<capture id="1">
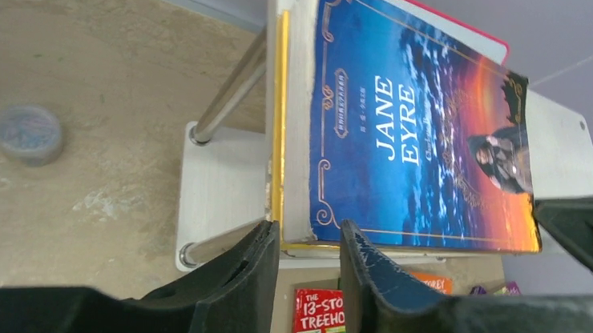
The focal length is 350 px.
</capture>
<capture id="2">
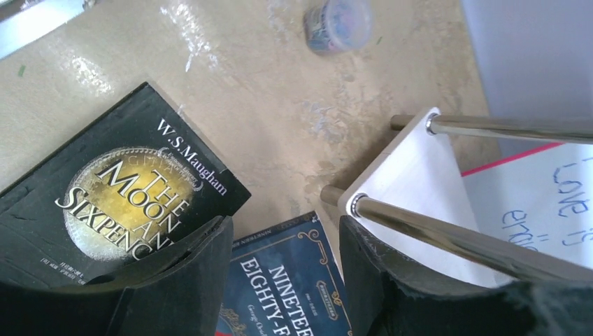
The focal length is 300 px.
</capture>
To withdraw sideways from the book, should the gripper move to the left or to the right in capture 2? right
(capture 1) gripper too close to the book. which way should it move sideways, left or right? left
